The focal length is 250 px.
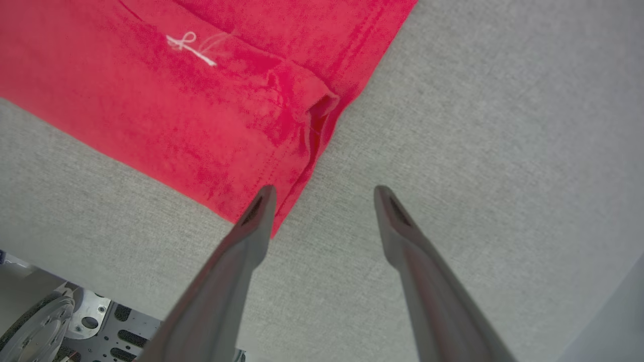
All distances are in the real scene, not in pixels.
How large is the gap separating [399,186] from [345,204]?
0.114 ft

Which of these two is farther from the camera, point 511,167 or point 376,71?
point 511,167

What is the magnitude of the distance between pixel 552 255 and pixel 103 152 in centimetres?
30.3

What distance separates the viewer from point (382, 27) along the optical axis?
0.123 meters

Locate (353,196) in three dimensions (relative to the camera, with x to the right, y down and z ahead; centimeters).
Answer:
(2.0, 1.1, 14.9)

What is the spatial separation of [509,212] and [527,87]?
0.079 metres

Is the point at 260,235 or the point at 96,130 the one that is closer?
the point at 260,235

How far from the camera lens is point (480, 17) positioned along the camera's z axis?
131 millimetres

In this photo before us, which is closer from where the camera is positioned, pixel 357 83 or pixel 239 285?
pixel 239 285

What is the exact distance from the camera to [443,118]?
14.1 cm

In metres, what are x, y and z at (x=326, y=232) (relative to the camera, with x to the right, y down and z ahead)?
(0.004, 0.034, 0.154)

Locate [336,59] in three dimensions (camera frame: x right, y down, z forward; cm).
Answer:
(0.8, -6.0, 12.6)

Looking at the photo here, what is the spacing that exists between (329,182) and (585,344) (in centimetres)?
29.8

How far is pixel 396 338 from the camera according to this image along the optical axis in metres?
0.187

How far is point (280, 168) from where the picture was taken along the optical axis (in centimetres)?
13.6

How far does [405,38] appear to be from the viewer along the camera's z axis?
0.129 metres

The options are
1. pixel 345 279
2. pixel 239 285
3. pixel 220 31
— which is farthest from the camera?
pixel 345 279

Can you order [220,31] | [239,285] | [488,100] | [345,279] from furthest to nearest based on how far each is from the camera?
[345,279] > [488,100] > [220,31] > [239,285]

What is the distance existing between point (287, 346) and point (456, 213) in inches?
6.20

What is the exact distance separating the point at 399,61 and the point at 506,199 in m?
0.114

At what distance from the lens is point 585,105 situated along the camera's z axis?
0.150 metres

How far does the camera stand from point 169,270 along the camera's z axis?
16.0cm

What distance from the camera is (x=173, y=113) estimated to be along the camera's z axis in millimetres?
127
